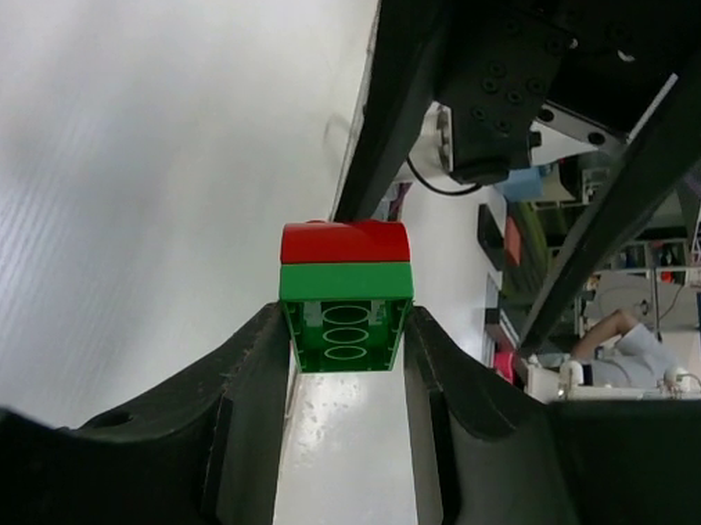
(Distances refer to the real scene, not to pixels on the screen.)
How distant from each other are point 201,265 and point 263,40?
0.187m

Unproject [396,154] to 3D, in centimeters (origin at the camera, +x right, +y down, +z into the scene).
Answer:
(1.5, -3.5, 17.7)

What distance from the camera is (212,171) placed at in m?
0.354

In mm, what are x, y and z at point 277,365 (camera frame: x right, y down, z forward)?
(-17, 24, 127)

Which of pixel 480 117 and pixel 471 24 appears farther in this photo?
pixel 480 117

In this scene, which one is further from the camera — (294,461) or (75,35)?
(294,461)

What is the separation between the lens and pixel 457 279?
0.793 meters

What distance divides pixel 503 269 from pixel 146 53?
86.0cm

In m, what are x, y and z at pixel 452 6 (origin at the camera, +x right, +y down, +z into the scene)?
(0.031, -0.077, 0.159)

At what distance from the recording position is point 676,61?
5.54 inches

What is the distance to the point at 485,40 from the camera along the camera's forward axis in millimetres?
169

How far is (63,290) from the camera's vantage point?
259 millimetres

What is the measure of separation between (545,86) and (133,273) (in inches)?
8.94

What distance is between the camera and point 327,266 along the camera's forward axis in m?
0.132

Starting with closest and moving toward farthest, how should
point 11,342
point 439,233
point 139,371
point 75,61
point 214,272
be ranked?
point 11,342, point 75,61, point 139,371, point 214,272, point 439,233

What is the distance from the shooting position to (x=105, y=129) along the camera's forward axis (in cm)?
28.4

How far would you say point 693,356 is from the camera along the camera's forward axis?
9.055 ft

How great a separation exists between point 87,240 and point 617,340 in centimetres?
236.6

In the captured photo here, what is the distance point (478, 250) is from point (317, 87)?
51.1cm

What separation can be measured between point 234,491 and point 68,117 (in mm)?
239

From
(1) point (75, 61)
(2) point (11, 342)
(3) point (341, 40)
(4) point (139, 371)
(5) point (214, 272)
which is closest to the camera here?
(2) point (11, 342)

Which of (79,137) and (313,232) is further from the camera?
(79,137)

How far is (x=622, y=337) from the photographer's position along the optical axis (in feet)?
7.305
